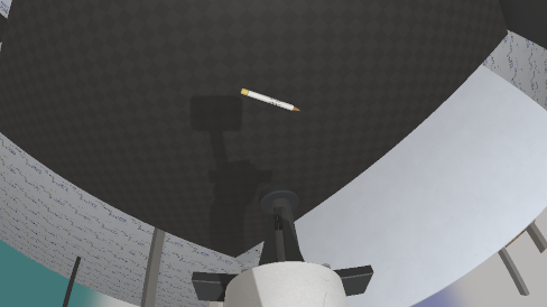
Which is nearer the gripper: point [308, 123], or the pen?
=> pen
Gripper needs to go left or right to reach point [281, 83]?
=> right
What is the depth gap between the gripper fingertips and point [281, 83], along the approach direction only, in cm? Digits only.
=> 26.3
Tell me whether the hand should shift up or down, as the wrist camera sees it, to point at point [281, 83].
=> up
